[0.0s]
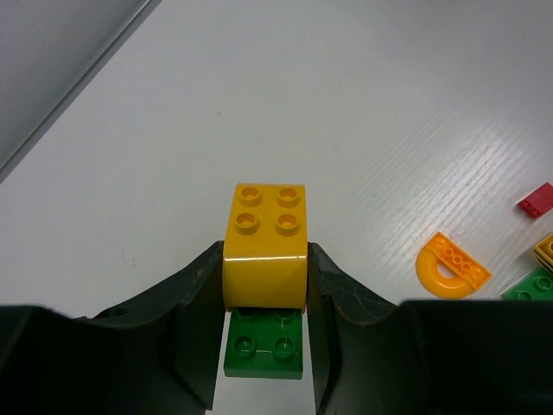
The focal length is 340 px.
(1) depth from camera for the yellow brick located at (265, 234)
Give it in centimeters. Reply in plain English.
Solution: The range from the camera to the yellow brick located at (265, 234) is 13.1 centimeters.
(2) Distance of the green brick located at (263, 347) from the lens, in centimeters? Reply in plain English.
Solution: The green brick located at (263, 347) lies at roughly 13.4 centimeters from the camera.
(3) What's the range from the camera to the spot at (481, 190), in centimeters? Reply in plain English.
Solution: The range from the camera to the spot at (481, 190) is 26.4 centimeters.
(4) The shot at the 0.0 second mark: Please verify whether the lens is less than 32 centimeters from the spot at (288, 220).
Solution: Yes
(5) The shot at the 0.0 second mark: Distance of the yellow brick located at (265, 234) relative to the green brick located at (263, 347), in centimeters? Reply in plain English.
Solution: The segment joining the green brick located at (263, 347) and the yellow brick located at (265, 234) has a length of 4.5 centimeters.
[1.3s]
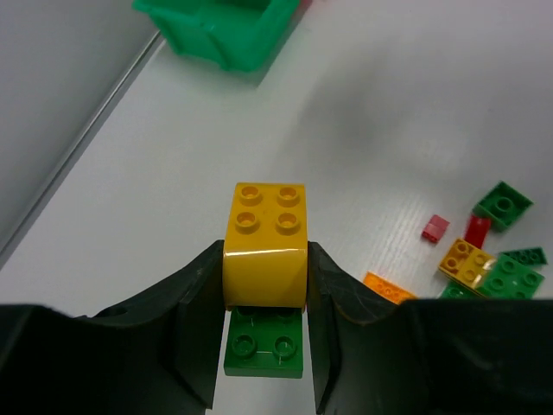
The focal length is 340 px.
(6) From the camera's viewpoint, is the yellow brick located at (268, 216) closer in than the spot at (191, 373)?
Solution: No
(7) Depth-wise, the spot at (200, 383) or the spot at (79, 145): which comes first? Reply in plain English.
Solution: Of the spot at (200, 383) and the spot at (79, 145), the lower depth value goes to the spot at (200, 383).
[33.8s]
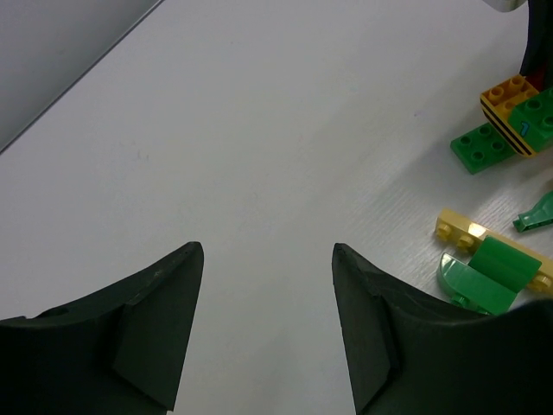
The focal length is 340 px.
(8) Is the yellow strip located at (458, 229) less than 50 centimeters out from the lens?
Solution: Yes
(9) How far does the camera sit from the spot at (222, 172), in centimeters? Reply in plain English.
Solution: The spot at (222, 172) is at a depth of 35.4 centimeters.
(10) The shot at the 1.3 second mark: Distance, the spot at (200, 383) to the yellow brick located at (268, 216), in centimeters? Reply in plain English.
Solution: The 3D distance between the spot at (200, 383) and the yellow brick located at (268, 216) comes to 6.6 centimeters.
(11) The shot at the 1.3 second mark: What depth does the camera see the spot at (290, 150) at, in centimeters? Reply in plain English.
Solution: The distance between the camera and the spot at (290, 150) comes out to 38.8 centimeters.
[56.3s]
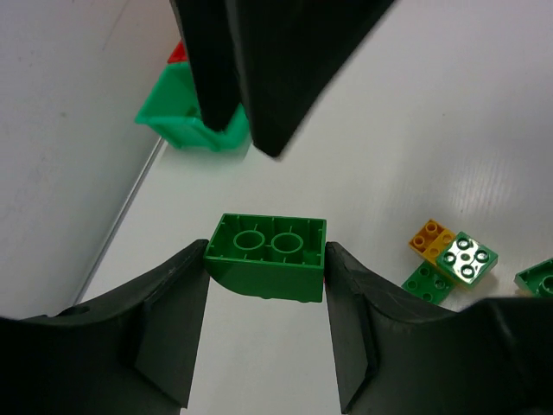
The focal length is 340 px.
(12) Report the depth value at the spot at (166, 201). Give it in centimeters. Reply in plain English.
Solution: The distance between the camera and the spot at (166, 201) comes out to 53.4 centimeters.
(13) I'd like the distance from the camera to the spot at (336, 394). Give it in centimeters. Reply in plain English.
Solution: Measured from the camera, the spot at (336, 394) is 29.9 centimeters away.
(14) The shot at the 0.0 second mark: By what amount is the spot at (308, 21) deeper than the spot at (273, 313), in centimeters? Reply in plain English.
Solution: The spot at (308, 21) sits deeper in the scene than the spot at (273, 313), by 20.8 centimeters.
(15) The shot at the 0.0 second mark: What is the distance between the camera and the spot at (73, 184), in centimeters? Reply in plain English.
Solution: The estimated depth of the spot at (73, 184) from the camera is 39.8 centimeters.
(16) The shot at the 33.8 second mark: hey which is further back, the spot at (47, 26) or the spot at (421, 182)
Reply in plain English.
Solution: Between the spot at (47, 26) and the spot at (421, 182), the one lying at greater depth is the spot at (47, 26).
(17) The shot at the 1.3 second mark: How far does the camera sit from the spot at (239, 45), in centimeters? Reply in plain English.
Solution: From the lens, the spot at (239, 45) is about 39.4 centimeters away.
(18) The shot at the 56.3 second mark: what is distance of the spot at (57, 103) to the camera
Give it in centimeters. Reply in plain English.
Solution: The spot at (57, 103) sits 53.0 centimeters from the camera.
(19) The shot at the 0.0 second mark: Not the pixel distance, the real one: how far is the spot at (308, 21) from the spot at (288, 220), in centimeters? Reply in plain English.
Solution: The real-world distance between the spot at (308, 21) and the spot at (288, 220) is approximately 29.4 centimeters.
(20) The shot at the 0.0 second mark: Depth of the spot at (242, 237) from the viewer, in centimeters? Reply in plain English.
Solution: In camera coordinates, the spot at (242, 237) has a depth of 13.1 centimeters.
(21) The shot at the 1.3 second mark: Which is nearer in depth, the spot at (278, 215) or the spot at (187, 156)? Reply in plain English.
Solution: Of the spot at (187, 156) and the spot at (278, 215), the one nearer the lens is the spot at (278, 215).
